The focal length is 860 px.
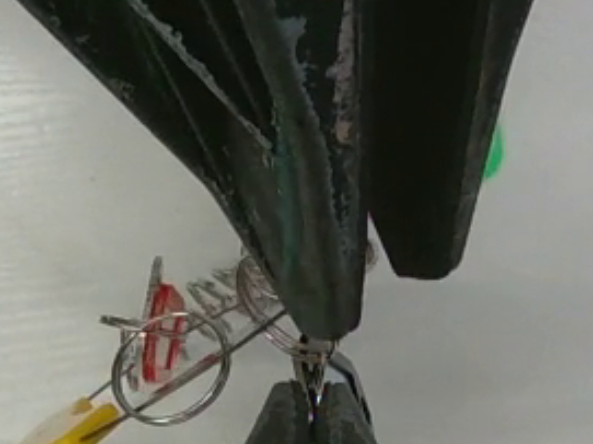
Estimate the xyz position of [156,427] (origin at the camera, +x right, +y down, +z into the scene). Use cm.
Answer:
(-4.9, 7.2, 29.4)

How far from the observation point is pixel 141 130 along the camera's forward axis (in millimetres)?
304

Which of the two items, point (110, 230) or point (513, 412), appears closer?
point (110, 230)

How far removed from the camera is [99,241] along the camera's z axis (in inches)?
11.69

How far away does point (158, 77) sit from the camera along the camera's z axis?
125mm

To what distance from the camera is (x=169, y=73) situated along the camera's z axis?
123 mm

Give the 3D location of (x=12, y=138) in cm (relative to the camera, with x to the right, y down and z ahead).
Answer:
(-9.6, -2.8, 29.5)

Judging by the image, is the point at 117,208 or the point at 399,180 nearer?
the point at 399,180

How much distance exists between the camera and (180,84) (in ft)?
0.401

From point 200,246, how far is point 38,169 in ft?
0.198

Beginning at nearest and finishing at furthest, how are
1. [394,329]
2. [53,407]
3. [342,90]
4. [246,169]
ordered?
[342,90], [246,169], [53,407], [394,329]

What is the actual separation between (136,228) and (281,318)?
0.194 ft

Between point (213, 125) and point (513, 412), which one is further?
point (513, 412)

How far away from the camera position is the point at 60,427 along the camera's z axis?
28.8 cm

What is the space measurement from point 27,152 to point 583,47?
213 mm

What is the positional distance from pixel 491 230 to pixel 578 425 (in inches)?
3.30

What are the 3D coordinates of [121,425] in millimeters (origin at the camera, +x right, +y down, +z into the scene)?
(-60, 70, 292)

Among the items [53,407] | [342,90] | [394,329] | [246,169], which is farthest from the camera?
[394,329]

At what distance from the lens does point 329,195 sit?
105 millimetres

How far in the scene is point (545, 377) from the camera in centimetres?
32.3

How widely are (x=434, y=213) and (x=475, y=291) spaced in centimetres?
20.4

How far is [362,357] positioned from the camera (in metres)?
0.310

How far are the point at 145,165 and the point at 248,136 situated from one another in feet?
0.642
